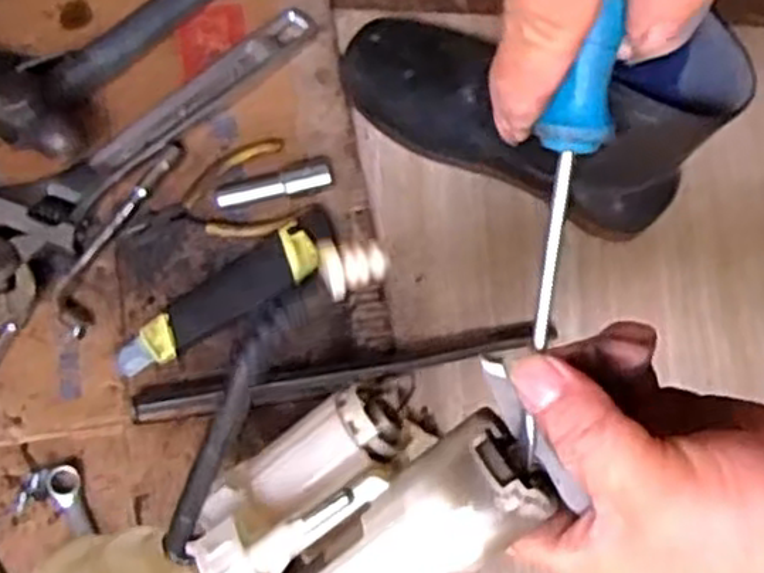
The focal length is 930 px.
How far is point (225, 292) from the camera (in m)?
0.592
